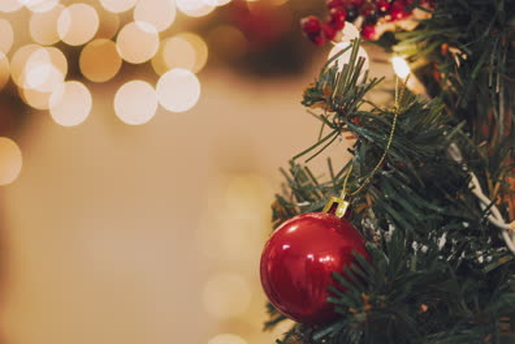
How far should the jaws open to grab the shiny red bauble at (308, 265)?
Roughly 5.8cm.
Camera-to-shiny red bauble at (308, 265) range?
Roughly 49.4cm.
